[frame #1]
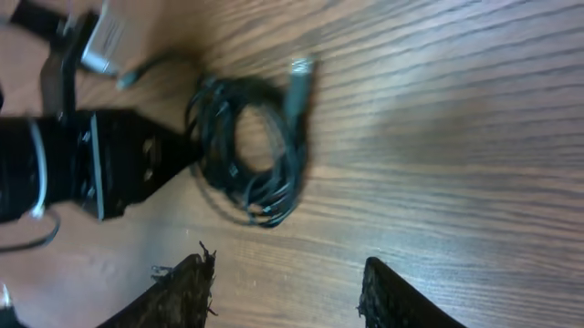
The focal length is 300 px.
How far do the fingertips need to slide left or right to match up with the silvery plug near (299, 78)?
right 0.7 cm
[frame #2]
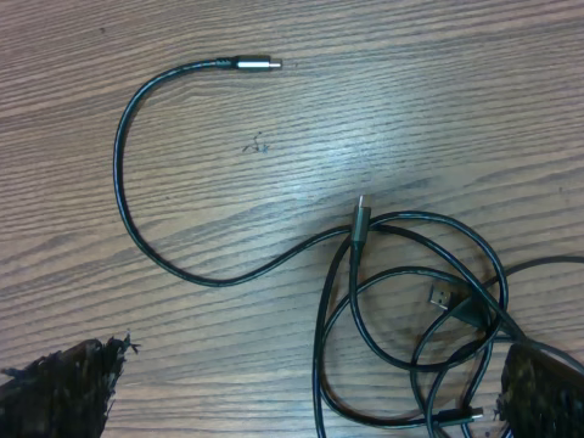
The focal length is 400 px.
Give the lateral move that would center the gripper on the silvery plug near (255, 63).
left 4.0 cm
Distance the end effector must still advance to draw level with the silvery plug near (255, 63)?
roughly 21.1 cm
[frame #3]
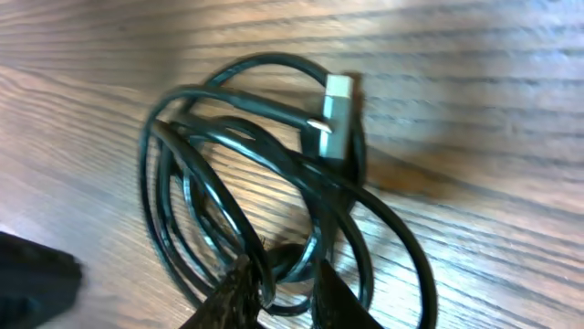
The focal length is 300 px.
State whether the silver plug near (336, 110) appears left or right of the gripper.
right
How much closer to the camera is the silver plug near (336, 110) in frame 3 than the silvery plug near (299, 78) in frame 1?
12.3 cm
